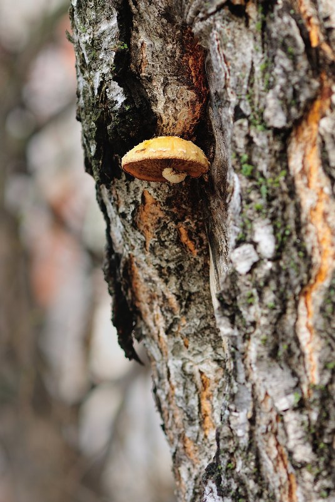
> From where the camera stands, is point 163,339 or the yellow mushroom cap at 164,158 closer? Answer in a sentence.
Of point 163,339 and the yellow mushroom cap at 164,158, the shallower in depth is the yellow mushroom cap at 164,158.
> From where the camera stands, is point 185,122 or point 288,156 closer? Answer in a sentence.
Of point 185,122 and point 288,156, the shallower in depth is point 288,156.
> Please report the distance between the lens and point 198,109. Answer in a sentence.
The range from the camera to point 198,109 is 0.611m.
